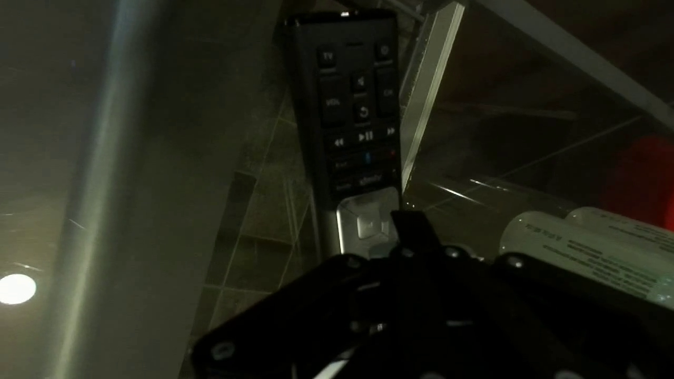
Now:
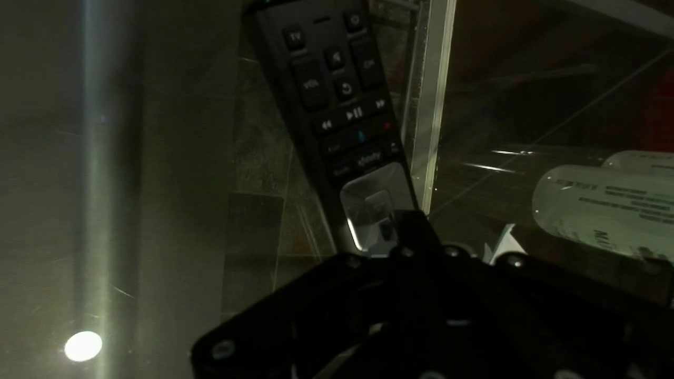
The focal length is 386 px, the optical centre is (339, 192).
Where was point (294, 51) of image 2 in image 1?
[324, 68]
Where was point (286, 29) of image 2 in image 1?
[321, 48]
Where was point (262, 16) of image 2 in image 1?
[301, 30]
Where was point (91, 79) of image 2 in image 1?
[120, 53]
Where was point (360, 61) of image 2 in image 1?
[381, 89]
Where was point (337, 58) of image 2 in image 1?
[361, 82]
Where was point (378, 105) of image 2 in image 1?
[388, 132]
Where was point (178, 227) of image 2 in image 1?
[174, 209]
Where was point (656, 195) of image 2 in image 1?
[610, 256]
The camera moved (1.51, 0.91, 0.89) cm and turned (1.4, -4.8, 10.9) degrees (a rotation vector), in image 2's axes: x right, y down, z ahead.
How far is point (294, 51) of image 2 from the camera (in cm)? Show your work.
Same point in image 1: (324, 68)
Lens distortion: small
Without the rotation = (324, 68) rotated by (-1.4, 4.8, -10.9) degrees = (334, 80)
Shift in x = 334 - 294 = 40 px
Pixels from centre = 334 - 339 = -5 px
Depth = (focal length * move right - pixels from centre * move ahead) / shift = (386 * 1.51 - (-5) * 0.89) / 40 = (582.86 - (-4.45)) / 40 = 587.31 / 40 = 14.7 cm
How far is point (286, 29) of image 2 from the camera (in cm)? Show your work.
Same point in image 1: (321, 48)
Lens distortion: small
Without the rotation = (321, 48) rotated by (-1.4, 4.8, -10.9) degrees = (327, 62)
Shift in x = 327 - 286 = 41 px
Pixels from centre = 327 - 339 = -12 px
Depth = (focal length * move right - pixels from centre * move ahead) / shift = (386 * 1.51 - (-12) * 0.89) / 41 = (582.86 - (-10.68)) / 41 = 593.54 / 41 = 14.5 cm
